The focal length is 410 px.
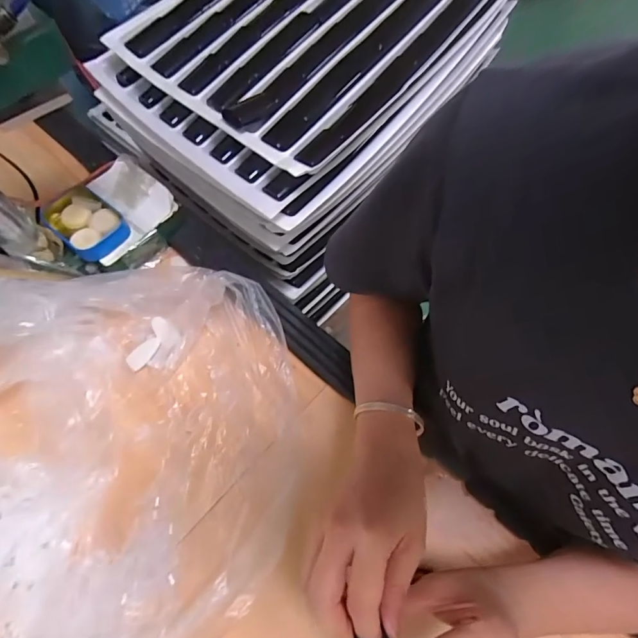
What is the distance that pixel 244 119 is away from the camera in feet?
1.467

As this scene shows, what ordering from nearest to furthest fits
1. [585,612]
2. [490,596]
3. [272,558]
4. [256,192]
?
[490,596] → [585,612] → [272,558] → [256,192]

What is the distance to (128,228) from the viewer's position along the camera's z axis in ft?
1.668

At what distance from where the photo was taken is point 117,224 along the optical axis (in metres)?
0.508

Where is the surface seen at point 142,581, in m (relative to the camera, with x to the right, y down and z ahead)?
(-0.165, 0.245, 0.381)

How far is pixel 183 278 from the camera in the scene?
46.2 centimetres

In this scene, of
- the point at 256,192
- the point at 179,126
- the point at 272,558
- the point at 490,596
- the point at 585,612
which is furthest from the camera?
the point at 179,126

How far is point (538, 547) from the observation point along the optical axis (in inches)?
15.35

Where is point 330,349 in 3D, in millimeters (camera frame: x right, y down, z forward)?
(14, 35, 470)

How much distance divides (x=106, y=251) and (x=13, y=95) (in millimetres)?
185

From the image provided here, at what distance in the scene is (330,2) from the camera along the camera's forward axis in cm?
53.2

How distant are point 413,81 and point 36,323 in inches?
20.42

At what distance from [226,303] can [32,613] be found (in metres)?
0.344

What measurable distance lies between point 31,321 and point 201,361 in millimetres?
190

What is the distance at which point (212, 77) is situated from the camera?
0.484 m

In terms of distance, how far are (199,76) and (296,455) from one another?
0.451 meters

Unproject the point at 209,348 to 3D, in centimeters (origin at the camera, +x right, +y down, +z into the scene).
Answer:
(-13.3, 3.5, 49.4)

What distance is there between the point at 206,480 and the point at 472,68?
0.666m

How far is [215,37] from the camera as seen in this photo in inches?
19.95

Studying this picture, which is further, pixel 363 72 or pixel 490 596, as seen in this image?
pixel 363 72

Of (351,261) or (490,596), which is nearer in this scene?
(490,596)

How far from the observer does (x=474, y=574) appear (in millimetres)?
289

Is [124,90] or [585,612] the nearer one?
[585,612]
